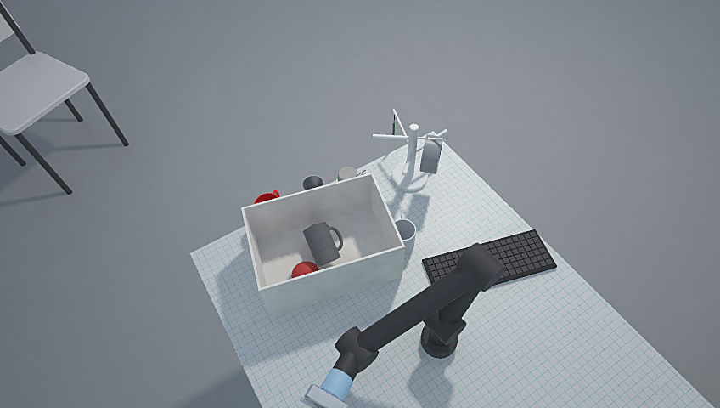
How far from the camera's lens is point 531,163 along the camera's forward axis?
2.390 metres

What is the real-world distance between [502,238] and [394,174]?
396mm

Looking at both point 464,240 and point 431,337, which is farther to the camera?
point 464,240

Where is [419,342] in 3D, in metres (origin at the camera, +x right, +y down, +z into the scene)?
(0.156, 0.362, 1.213)

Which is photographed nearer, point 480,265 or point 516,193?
point 480,265

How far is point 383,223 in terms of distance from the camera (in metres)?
1.348

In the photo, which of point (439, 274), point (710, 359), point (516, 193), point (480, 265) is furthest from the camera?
point (516, 193)

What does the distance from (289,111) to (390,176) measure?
4.311 feet

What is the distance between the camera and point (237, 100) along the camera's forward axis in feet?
8.974

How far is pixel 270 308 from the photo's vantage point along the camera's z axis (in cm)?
121.9

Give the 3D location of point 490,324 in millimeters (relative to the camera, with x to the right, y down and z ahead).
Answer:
(347, 320, 1236)

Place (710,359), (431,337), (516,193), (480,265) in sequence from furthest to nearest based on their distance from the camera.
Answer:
1. (516,193)
2. (710,359)
3. (431,337)
4. (480,265)

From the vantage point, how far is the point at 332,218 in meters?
1.442

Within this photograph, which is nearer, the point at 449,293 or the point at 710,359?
the point at 449,293

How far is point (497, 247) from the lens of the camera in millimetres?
1351

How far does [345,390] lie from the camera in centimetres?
101.0

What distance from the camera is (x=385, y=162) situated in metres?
1.573

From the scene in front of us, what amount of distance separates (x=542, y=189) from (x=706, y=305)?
2.674ft

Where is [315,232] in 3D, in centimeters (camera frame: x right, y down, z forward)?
(-11.9, 7.6, 124.4)

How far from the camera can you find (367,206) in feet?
4.748

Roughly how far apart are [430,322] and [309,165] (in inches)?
58.50

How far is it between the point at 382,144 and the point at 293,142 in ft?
1.590

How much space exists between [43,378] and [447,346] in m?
1.641
